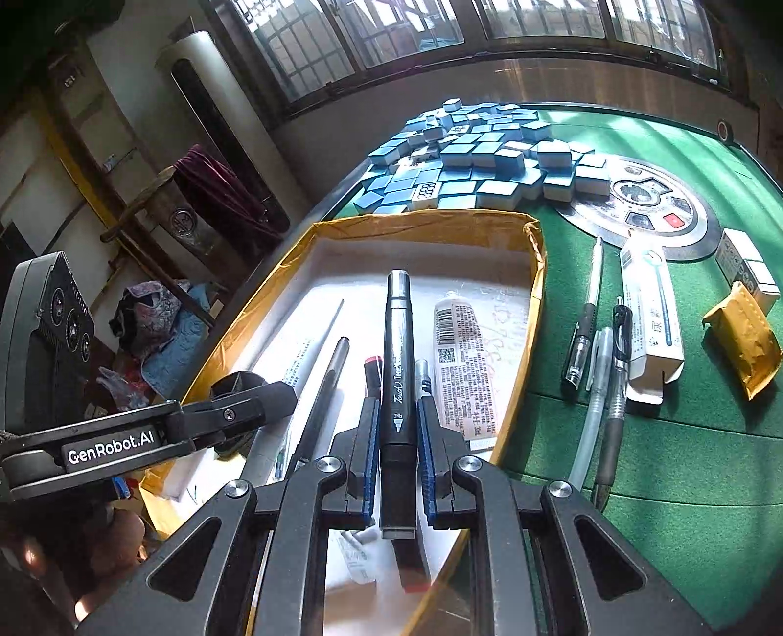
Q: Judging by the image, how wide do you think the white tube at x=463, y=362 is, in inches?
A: 1.3in, roughly.
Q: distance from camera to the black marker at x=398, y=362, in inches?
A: The camera is 5.2in from the black marker at x=398, y=362.
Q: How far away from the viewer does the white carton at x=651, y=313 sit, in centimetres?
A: Around 14.1cm.
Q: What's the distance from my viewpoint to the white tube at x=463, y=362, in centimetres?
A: Maybe 17.3cm.
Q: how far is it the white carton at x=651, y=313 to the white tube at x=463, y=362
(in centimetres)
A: My estimate is 13.4cm.
